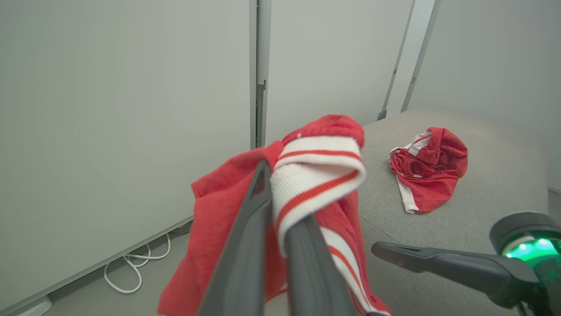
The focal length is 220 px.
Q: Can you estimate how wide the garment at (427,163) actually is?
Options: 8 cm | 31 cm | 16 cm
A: 16 cm
